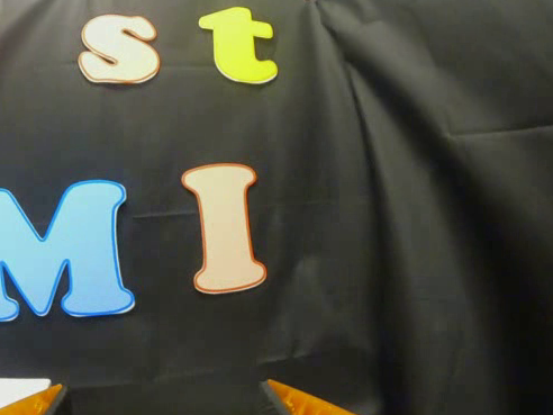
How far is the spot at <278, 65> from me, looking through this camera? Report lengths in centimetres.
Answer:
Approx. 86.4cm.
Distance between the spot at <218, 63> and the spot at <162, 29> please
Report lengths in centimetres.
Answer:
Approx. 16.6cm.
Depth estimate for the spot at <162, 29>, please. Report lengths in centimetres.
Answer:
Approx. 74.0cm.
If I'm looking through this camera, how far away is the spot at <218, 63>? Report lengths in centimetres.
Answer:
Approx. 79.3cm.
How far does the spot at <250, 182> lie from the point of view of this shot? Report lengths in centimetres.
Answer:
Approx. 78.0cm.
Is the spot at <438, 124> nearer to the camera than the spot at <28, 142>, or the other way round?
Answer:
The spot at <28, 142>.
How far away does the spot at <200, 29> sit from the point where this was shot? Report lengths in centimetres.
Answer:
Approx. 78.8cm.
Could you tell me how far apart the spot at <438, 124> and the spot at <250, 182> really are? Report lengths in centimetres.
Answer:
Approx. 44.7cm.
